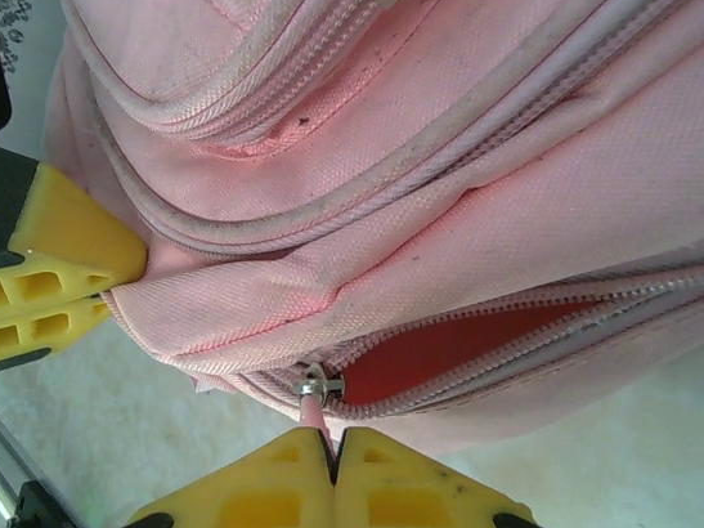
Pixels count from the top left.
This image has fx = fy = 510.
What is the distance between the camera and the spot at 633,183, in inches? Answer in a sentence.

From the viewpoint of this photo, the spot at 633,183 is 4.1 inches away.

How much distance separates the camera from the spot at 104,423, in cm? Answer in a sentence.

The spot at 104,423 lies at roughly 37.2 centimeters from the camera.

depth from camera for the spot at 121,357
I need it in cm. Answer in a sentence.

In this image, the depth of the spot at 121,357 is roughly 37.3 centimeters.

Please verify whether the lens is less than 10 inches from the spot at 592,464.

Yes

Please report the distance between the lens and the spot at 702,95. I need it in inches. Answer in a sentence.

The distance from the camera to the spot at 702,95 is 3.9 inches.

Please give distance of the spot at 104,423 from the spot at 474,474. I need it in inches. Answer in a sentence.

In the real scene, the spot at 104,423 and the spot at 474,474 are separated by 11.5 inches, point to point.

